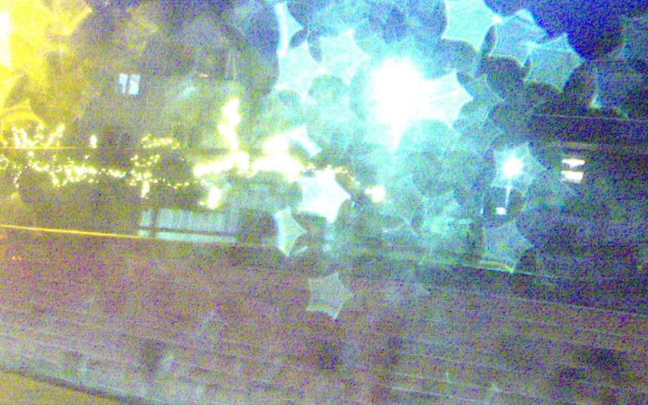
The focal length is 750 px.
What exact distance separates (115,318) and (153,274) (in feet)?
2.24

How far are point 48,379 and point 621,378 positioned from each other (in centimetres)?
600

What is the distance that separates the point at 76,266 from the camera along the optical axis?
8556mm

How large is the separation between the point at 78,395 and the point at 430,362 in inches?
157

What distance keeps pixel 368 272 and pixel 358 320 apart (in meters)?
0.44

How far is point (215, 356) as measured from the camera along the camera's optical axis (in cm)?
747

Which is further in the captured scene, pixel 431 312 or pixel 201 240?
pixel 201 240

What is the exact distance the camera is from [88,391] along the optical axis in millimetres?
8018

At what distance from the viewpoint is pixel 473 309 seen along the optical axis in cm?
677

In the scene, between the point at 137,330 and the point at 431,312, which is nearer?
the point at 431,312

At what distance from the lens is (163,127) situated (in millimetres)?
27812

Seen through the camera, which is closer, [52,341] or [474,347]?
[474,347]

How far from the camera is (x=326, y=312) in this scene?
7089 millimetres

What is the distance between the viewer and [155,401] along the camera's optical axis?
302 inches

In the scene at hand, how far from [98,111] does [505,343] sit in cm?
2702

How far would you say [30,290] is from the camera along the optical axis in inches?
345

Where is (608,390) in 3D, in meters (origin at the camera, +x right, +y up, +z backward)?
(2.40, -1.56, -6.59)

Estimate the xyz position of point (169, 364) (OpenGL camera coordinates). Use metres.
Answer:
(-1.64, -1.65, -7.71)

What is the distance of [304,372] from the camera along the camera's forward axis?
23.2 feet

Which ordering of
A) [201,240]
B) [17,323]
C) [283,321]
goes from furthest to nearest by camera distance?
[201,240] → [17,323] → [283,321]

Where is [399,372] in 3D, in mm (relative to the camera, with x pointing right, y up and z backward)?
(660, -1467, -6700)

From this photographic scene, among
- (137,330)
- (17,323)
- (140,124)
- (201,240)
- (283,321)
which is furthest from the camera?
(140,124)

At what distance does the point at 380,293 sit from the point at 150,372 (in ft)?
8.93
